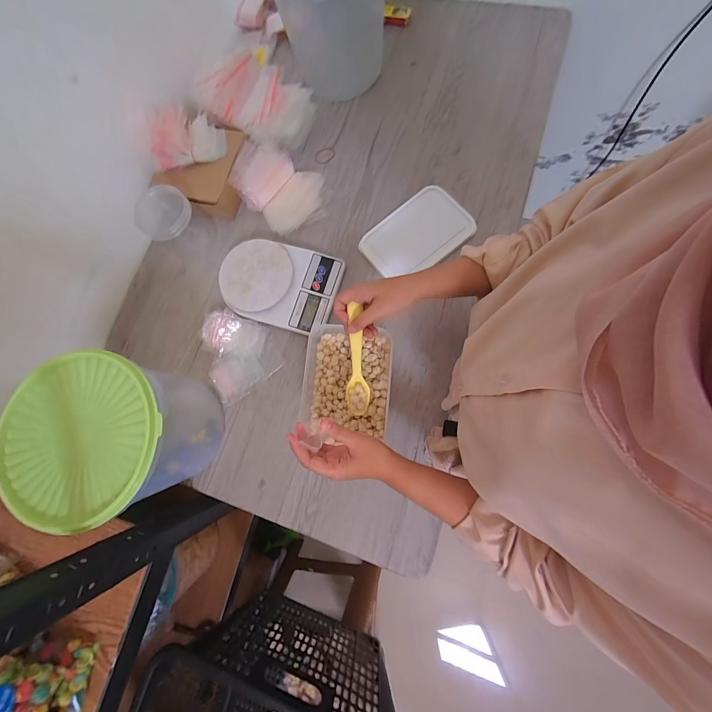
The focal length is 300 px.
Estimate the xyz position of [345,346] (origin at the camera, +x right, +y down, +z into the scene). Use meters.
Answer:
(-0.017, -0.015, 0.474)

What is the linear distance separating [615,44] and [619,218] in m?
0.75

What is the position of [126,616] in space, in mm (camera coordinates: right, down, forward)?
(-313, 355, 414)

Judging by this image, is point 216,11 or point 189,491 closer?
point 189,491

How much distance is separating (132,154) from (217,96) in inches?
7.45

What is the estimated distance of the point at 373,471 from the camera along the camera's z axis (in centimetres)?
35.5

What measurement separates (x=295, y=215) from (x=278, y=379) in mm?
306

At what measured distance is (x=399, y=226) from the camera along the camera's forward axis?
54.4cm

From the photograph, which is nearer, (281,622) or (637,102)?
(281,622)

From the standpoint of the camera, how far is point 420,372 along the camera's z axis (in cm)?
51.6

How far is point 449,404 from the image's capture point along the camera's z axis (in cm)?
44.5

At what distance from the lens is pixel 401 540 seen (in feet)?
1.50

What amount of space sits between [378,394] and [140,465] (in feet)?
1.01

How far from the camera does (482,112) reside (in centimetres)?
58.8

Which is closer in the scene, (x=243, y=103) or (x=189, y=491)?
(x=189, y=491)

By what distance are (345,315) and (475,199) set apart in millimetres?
357

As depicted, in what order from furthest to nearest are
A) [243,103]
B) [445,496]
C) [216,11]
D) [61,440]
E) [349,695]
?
[216,11], [243,103], [349,695], [61,440], [445,496]

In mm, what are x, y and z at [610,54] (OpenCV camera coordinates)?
(542, -642, 645)

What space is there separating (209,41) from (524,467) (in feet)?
3.40

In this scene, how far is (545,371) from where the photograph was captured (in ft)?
0.78

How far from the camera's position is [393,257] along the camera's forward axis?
53.9 centimetres

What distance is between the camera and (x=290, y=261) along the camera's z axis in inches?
21.11

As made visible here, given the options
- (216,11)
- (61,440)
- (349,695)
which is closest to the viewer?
(61,440)
